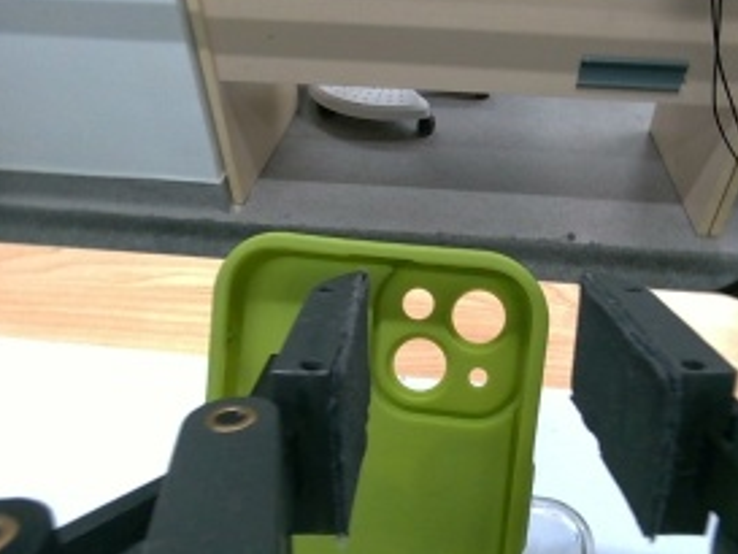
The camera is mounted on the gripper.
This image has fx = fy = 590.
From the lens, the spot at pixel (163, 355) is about 28.4 centimeters away.
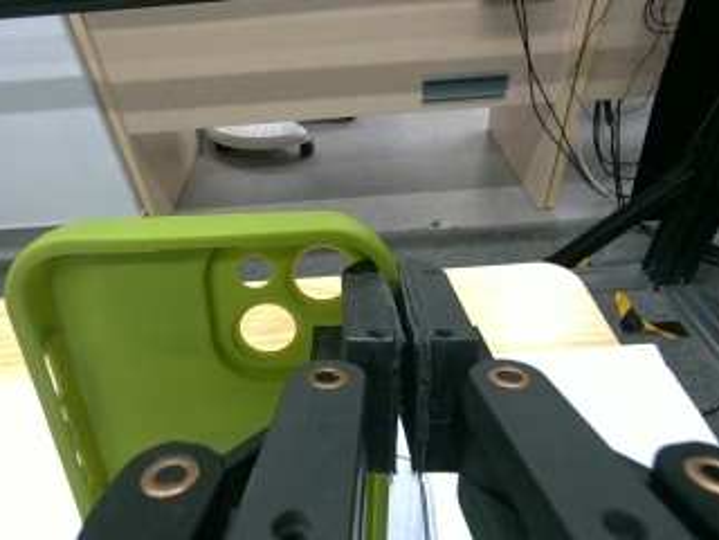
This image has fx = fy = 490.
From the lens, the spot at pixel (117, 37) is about 112.4 centimeters away.
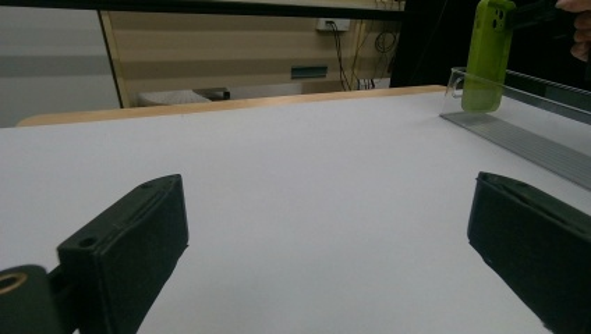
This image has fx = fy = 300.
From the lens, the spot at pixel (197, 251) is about 20.8 centimeters away.
